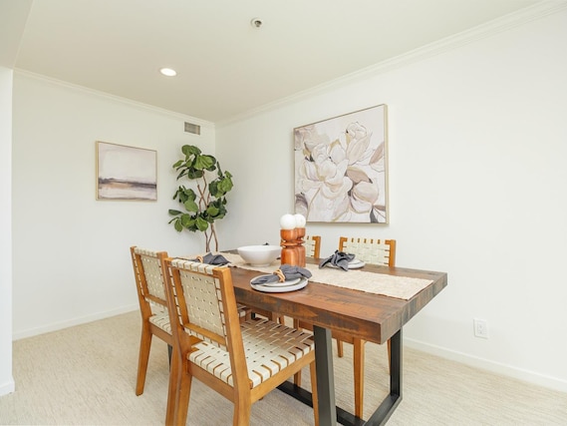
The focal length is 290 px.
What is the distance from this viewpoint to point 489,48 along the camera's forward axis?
78.3 inches

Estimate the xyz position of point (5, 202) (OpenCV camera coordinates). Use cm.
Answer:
(-174, -7, 192)

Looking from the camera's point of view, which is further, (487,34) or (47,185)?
(47,185)

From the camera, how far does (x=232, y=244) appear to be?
13.3 feet

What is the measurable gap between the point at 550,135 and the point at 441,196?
73cm

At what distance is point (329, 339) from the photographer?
1.20 m

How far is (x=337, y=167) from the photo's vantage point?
9.18 feet

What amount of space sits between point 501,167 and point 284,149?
6.82ft

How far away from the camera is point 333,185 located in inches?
112

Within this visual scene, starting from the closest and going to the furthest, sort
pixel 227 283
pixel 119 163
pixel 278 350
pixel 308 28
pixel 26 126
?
pixel 227 283
pixel 278 350
pixel 308 28
pixel 26 126
pixel 119 163

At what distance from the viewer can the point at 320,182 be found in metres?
2.95

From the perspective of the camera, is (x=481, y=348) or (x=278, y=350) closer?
(x=278, y=350)

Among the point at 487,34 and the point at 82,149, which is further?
the point at 82,149

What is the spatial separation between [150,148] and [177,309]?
2.75 metres

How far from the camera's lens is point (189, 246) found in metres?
4.02

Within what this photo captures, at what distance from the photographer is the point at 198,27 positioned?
6.74 feet

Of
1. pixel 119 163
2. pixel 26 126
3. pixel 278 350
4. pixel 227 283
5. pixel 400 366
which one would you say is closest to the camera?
pixel 227 283

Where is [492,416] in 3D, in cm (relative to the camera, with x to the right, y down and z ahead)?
(114, 111, 156)

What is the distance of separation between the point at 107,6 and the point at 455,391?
3.22 meters

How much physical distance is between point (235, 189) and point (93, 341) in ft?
7.28

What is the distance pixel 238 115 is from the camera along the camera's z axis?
3846mm

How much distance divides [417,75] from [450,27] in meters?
0.39

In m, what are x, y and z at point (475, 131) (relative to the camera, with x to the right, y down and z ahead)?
(1.39, -0.59, 2.06)
